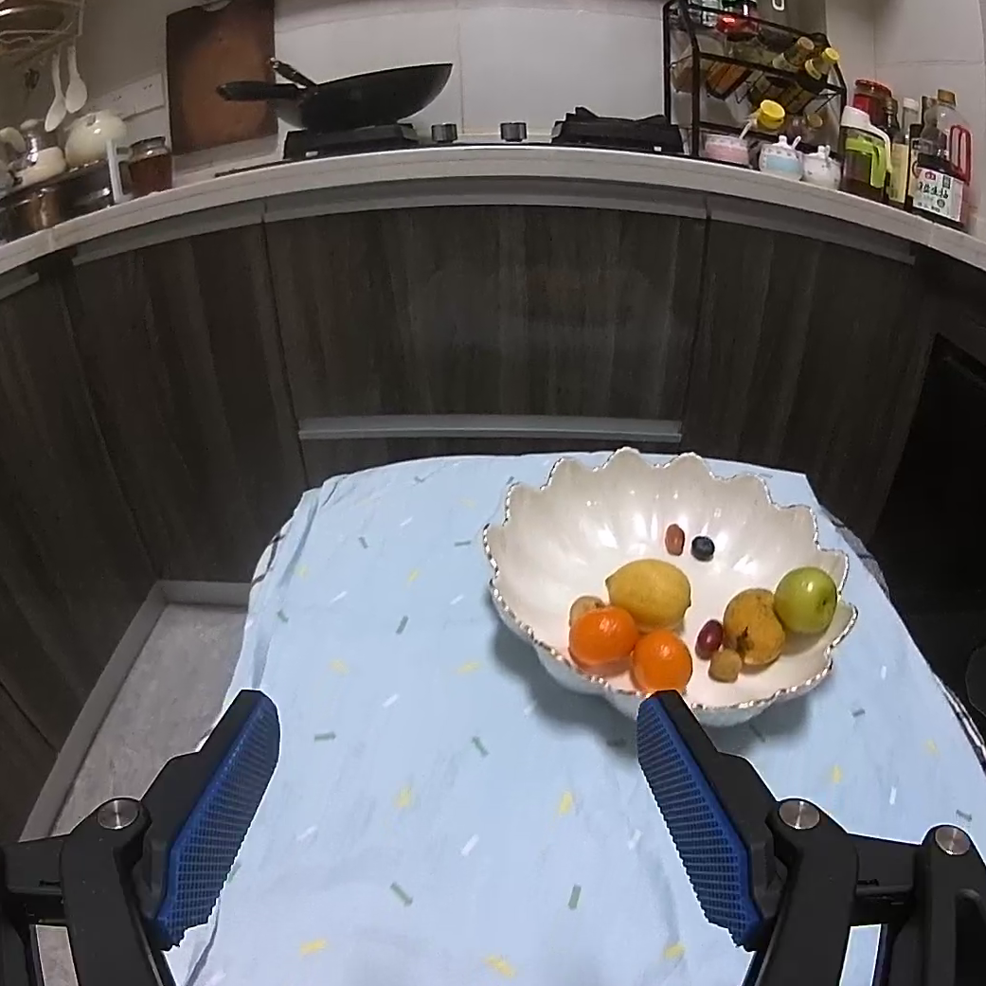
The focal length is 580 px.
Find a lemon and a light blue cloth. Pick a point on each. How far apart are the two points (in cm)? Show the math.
Lemon: pixel (647, 594), depth ≈ 38.8 cm
Light blue cloth: pixel (427, 812), depth ≈ 31.6 cm
Gap in the image plane ≈ 19.2 cm
Depth gap = 38.8 − 31.6 = 7.2 cm
Total distance = √(gap in the image plane² + depth gap²) = √(19.2² + 7.2²) = 20.5 cm
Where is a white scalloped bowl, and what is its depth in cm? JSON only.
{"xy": [560, 537], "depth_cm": 48.2}
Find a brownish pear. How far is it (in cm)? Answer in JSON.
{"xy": [754, 624], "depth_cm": 36.7}
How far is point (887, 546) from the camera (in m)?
0.80
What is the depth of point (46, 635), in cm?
74.5
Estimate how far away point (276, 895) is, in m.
0.27
